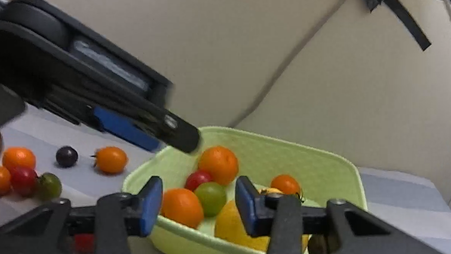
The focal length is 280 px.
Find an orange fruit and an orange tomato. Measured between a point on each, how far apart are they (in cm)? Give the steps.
Orange fruit: at (218, 160), depth ~ 26.7 cm
Orange tomato: at (111, 159), depth ~ 28.1 cm
Gap in the image plane ~ 10.9 cm
Depth gap = 28.1 - 26.7 = 1.4 cm
Straight-line distance = sqrt(gap in the image plane**2 + depth gap**2) = sqrt(10.9**2 + 1.4**2) = 11.0 cm
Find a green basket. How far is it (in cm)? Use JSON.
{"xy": [326, 176], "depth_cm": 26.1}
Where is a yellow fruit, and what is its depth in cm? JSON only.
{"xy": [228, 224], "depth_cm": 16.3}
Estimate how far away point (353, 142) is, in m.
0.349
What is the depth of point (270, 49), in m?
0.347
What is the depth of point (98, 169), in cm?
28.8
